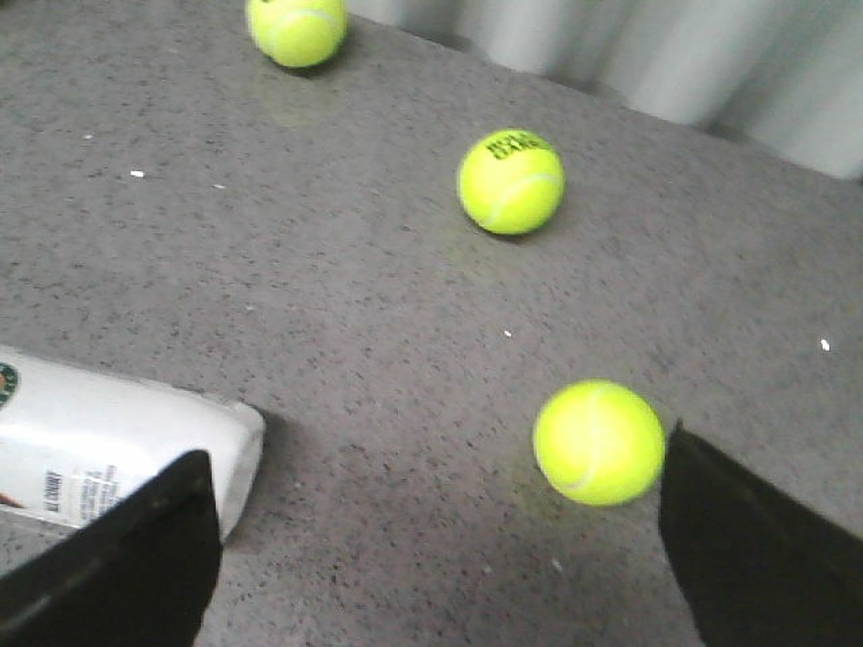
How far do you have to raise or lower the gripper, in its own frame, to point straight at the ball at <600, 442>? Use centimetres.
You'd move 11.0 cm down.
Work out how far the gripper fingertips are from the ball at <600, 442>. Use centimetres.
About 23.6 cm.
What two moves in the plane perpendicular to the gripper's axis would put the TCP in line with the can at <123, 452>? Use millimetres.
The gripper should go 135 mm to the left and 88 mm down.
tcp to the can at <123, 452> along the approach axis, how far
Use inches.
The can at <123, 452>: 5.8 in.
